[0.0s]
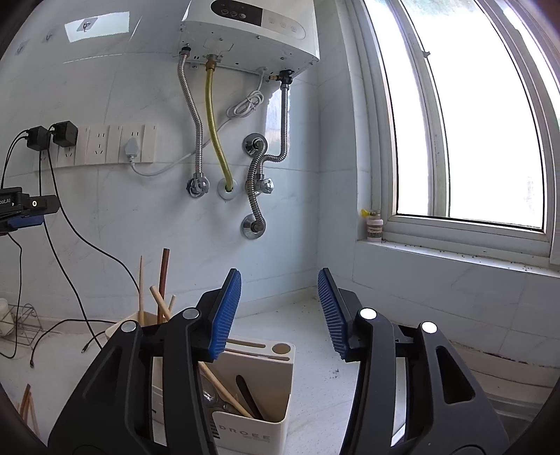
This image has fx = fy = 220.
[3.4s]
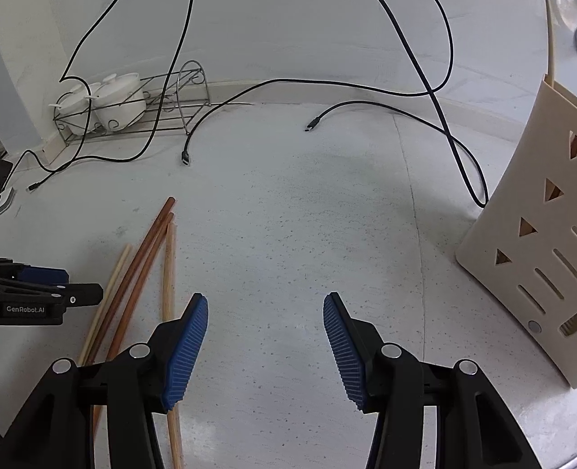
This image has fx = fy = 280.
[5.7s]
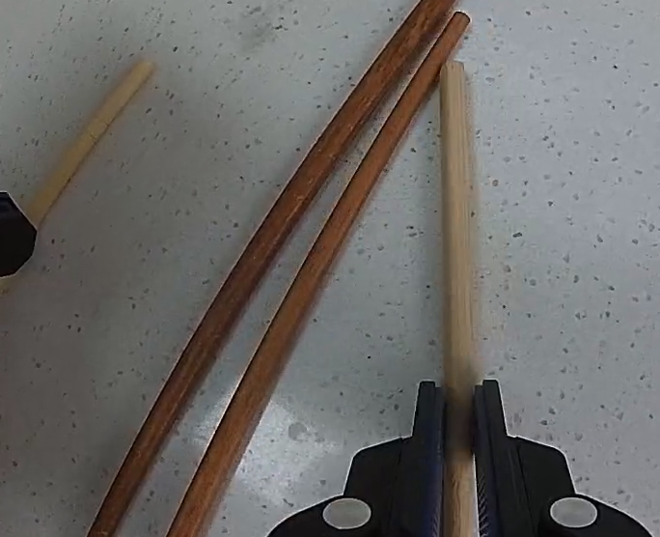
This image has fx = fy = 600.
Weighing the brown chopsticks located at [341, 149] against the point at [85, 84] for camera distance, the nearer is the brown chopsticks located at [341, 149].
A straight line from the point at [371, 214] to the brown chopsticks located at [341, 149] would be 0.02 m long.
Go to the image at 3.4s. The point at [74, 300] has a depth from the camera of 0.16 m.
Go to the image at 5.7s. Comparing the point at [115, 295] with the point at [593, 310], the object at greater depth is the point at [115, 295].
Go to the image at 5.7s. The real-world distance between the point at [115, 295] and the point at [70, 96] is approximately 0.07 m.
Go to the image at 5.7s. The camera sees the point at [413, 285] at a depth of 0.14 m.
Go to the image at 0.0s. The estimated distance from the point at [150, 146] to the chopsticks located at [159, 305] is 0.37 m.
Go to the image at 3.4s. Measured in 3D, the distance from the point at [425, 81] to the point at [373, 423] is 0.24 m.
